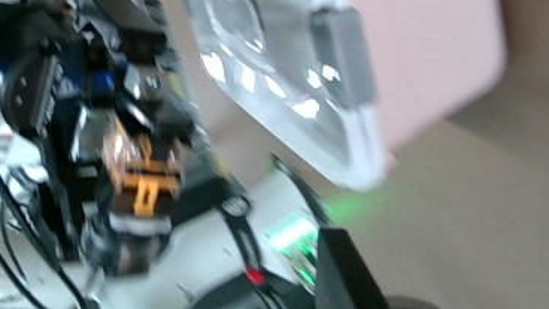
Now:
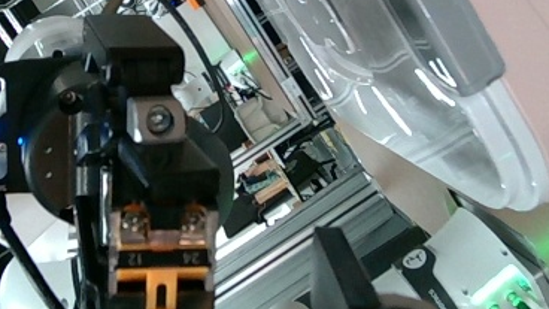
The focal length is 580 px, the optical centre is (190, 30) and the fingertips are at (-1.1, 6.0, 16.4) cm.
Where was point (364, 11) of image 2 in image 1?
[286, 27]
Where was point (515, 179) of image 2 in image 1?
[360, 168]
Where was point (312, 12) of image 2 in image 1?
[234, 9]
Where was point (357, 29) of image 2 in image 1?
[274, 37]
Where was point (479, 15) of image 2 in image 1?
[371, 58]
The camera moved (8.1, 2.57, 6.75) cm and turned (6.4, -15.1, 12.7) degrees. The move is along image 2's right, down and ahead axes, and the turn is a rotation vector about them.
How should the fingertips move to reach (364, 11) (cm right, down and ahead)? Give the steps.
Same point in image 1: (286, 27)
Lens distortion: small
Corrected for the turn = (286, 27) rotated by (-6.4, 15.1, -12.7) degrees = (458, 53)
Shift in x = 458 − 364 = 94 px
Pixels from centre = 458 − 190 = 268 px
Depth = (focal length × move right − pixels from centre × move ahead) ÷ shift = (580 × 8.1 − 268 × 6.75) ÷ 94 = (4698 − 1809) ÷ 94 = 2889 ÷ 94 = 30.7 cm
Right of the camera = (x − centre x) × depth ÷ focal length = (364 − 190) × 30.7 ÷ 580 = 9.2 cm
Down from the camera = (y − centre y) × depth ÷ focal length = (11 − 30) × 30.7 ÷ 580 = -1.0 cm
Offset = (right, down, depth) − fingertips = (9.2, -1.0, 30.7) − (-1.1, 6.0, 16.4) = (10.3, -7.0, 14.3) cm
Between the fingers? no
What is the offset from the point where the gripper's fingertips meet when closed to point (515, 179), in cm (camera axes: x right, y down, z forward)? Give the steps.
Same point in image 1: (360, 168)
Lens distortion: small
Corrected for the turn = (360, 168) rotated by (-6.4, 15.1, -12.7) degrees = (593, 195)
Shift in x = 593 − 515 = 78 px
Pixels from centre = 593 − 190 = 403 px
Depth = (focal length × move right − pixels from centre × move ahead) ÷ shift = (580 × 8.1 − 403 × 6.75) ÷ 78 = (4698 − 2720.25) ÷ 78 = 1977.75 ÷ 78 = 25.4 cm
Right of the camera ≈ 14.4 cm
Down from the camera ≈ 6.6 cm
Offset = (right, down, depth) − fingertips = (14.4, 6.6, 25.4) − (-1.1, 6.0, 16.4) = (15.5, 0.6, 9.0) cm
Between the fingers? no
